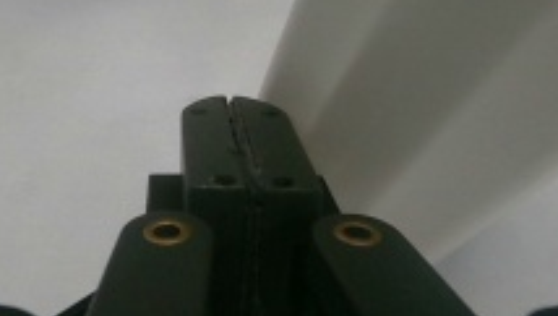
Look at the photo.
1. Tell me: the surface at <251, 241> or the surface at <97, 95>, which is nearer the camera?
the surface at <251, 241>
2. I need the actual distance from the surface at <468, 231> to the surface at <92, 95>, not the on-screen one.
100 mm
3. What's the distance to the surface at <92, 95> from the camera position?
145 mm
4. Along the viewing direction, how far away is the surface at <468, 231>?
145 mm
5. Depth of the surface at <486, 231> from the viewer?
153 mm
